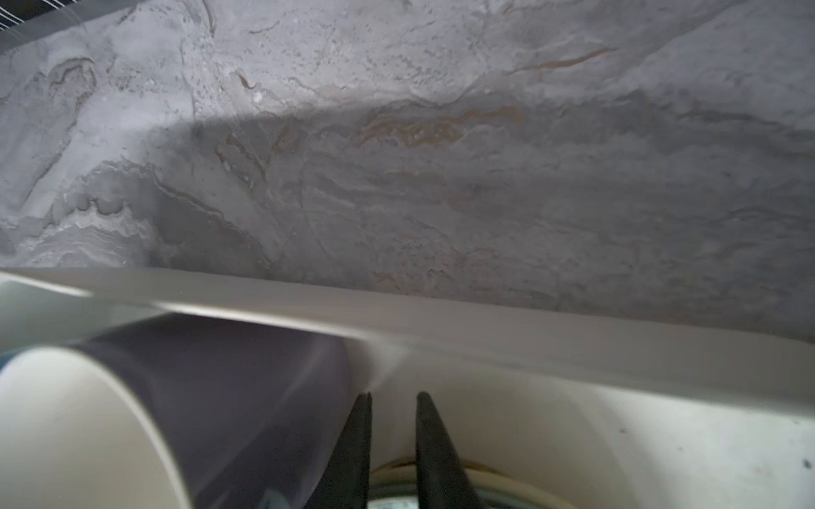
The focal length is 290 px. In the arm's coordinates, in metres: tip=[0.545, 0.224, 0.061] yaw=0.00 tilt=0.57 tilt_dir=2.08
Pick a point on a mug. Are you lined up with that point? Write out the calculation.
Mug: at (246, 383)
Where the gripper would land: (416, 365)
Gap right in the picture ≈ -0.037 m
Gap up in the picture ≈ 0.013 m (as if seen from straight overhead; perspective puts the point's pixel below the landing spot)
Picture right, in the arm's axes = (cos(yaw), sin(yaw)) = (cos(0.00), sin(0.00)) = (1.000, 0.000)
Picture up, in the arm's axes = (-sin(yaw), cos(yaw)) = (0.000, 1.000)
Move = gap right × picture right + gap up × picture up = -0.037 × (1.000, 0.000) + 0.013 × (0.000, 1.000) = (-0.037, 0.013) m
Target = tip + move = (0.545, 0.224) + (-0.037, 0.013) = (0.508, 0.237) m
Length of the move = √((-0.037)² + 0.013²) = 0.039 m
Lined up (within 0.02 m)? 0.039 ≥ 0.02, so no
